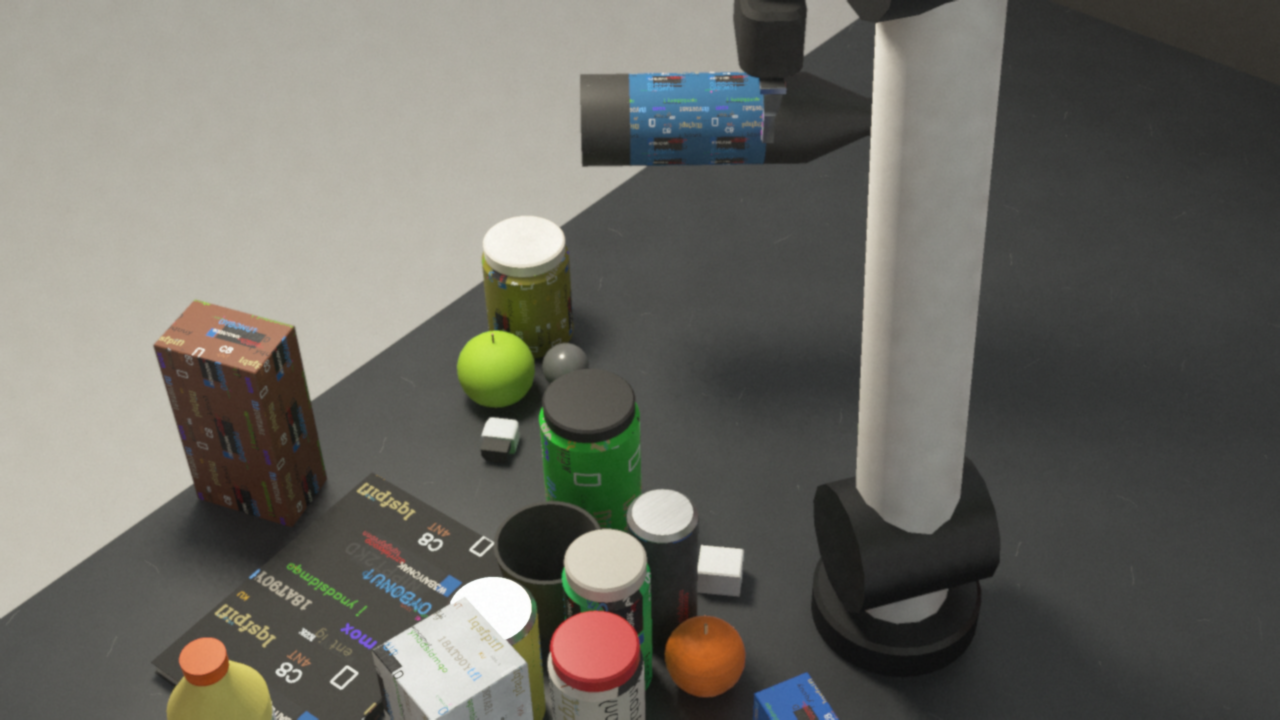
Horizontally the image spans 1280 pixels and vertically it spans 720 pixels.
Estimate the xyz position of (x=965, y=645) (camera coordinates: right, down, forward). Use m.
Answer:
(0.252, 0.221, 1.269)

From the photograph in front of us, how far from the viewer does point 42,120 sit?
2.987m

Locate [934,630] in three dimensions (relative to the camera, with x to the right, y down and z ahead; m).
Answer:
(0.225, 0.207, 1.253)

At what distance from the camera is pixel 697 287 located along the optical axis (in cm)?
161.2

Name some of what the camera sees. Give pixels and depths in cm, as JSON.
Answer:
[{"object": "jar", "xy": [592, 445], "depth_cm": 129.0}, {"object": "box", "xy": [242, 411], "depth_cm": 130.6}]

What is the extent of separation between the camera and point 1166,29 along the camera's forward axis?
1915 millimetres

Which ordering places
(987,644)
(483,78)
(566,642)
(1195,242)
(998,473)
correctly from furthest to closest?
(483,78)
(1195,242)
(998,473)
(987,644)
(566,642)

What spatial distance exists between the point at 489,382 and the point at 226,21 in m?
2.030

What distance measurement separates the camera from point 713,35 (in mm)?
3163

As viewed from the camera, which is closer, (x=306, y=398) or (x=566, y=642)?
(x=566, y=642)

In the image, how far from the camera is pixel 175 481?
2.313 m

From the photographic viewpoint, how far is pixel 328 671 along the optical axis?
4.133 feet

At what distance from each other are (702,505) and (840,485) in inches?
8.07

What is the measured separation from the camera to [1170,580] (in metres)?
1.330

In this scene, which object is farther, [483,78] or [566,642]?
[483,78]

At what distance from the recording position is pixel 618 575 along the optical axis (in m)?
1.162

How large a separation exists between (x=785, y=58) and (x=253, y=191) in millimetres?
1740

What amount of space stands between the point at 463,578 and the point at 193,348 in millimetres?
282
